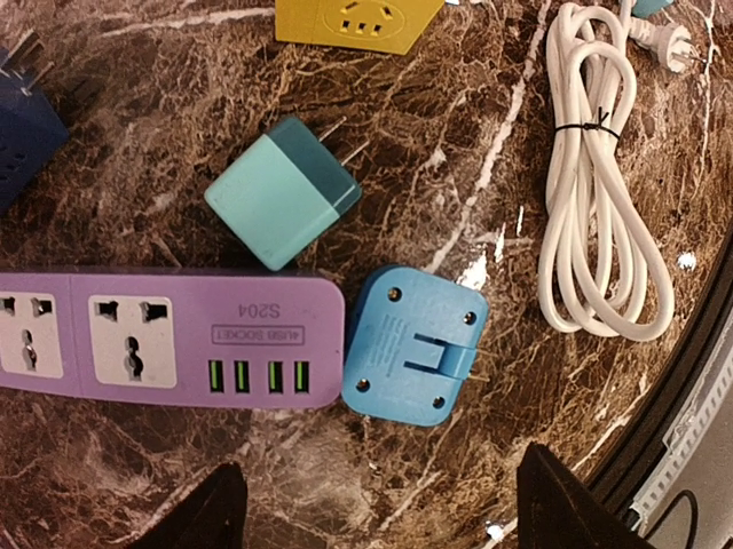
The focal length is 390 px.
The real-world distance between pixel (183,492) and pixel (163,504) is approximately 1.7 cm.
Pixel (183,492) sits 16.4 cm from the camera.
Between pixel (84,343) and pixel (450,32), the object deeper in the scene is pixel (450,32).
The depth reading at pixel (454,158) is 17.1 cm.
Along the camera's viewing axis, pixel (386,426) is 17.8 cm out.
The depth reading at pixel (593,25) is 17.9 cm.
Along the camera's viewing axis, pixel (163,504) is 16.3 cm out.
